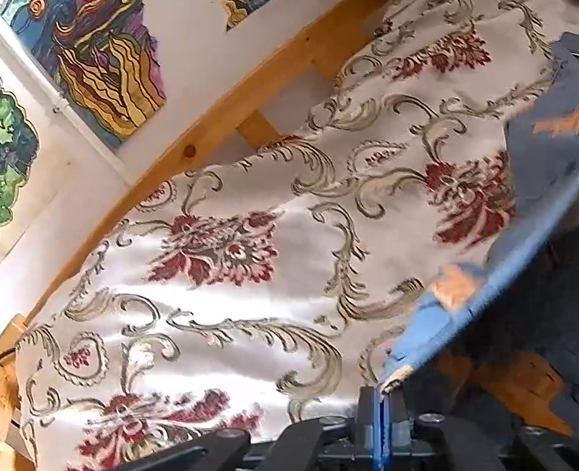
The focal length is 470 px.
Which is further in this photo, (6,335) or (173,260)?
(6,335)

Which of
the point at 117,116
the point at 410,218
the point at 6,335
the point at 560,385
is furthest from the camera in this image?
the point at 117,116

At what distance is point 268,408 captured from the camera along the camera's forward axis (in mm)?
315

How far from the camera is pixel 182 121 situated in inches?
30.52

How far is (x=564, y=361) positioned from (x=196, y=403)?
25.4cm

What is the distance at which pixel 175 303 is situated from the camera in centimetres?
44.6

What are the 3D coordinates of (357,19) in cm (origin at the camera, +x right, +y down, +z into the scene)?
(10.8, -39.8, 79.6)

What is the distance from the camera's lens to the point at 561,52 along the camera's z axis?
0.454 meters

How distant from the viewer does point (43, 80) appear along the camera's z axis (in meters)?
0.681

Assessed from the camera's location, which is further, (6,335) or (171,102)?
(171,102)

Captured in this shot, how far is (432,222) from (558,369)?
22.5cm

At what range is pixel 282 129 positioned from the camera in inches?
30.82

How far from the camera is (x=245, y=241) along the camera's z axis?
468mm

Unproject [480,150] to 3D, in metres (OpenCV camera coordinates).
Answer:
(0.196, -0.093, 0.461)

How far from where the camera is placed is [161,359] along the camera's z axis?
1.305ft

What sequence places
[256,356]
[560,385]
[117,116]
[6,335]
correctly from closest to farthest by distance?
1. [560,385]
2. [256,356]
3. [6,335]
4. [117,116]

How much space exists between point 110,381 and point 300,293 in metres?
0.199

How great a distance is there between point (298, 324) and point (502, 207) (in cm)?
20.2

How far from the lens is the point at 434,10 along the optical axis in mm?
631

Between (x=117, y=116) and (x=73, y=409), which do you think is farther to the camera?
(x=117, y=116)

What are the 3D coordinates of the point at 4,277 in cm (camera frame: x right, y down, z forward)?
(-48.2, 5.3, 68.0)

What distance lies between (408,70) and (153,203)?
1.211ft

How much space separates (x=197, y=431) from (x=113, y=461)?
2.79 inches
